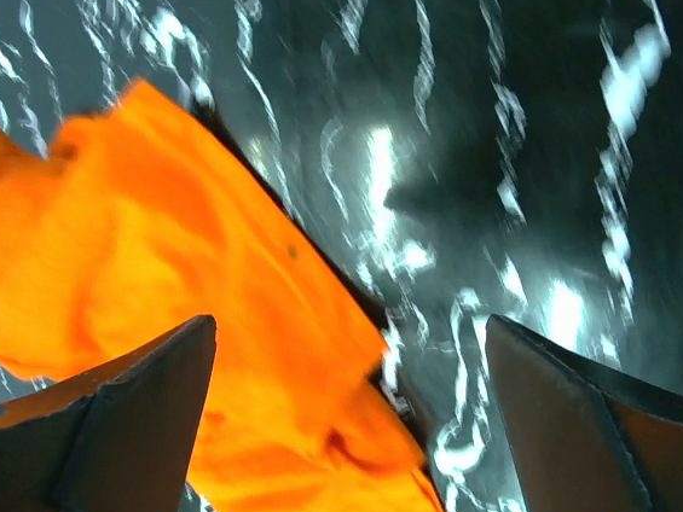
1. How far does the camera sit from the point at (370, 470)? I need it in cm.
23.1 centimetres.
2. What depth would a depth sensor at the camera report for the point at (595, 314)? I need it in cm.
18.1 centimetres.
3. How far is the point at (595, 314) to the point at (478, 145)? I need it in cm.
8.0 centimetres.
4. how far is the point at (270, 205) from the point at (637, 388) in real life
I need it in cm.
17.0 centimetres.
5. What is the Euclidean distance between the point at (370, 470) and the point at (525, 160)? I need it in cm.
16.2 centimetres.
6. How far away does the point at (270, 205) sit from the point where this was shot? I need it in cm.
22.2 centimetres.
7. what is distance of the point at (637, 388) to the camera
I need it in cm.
8.5 centimetres.
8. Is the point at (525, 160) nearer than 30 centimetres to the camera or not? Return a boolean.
True
